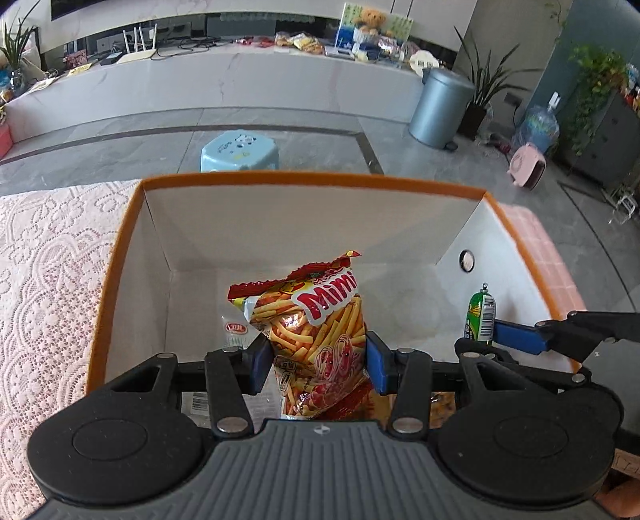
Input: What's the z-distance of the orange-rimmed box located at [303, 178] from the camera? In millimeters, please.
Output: ~204 millimeters
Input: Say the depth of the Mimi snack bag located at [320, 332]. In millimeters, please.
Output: ~126 millimeters
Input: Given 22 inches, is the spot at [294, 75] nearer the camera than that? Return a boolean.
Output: false
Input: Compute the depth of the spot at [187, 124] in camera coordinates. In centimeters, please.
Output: ~117.1 centimeters
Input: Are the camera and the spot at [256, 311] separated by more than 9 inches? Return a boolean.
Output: false
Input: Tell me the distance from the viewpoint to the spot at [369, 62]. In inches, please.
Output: ~47.6 inches
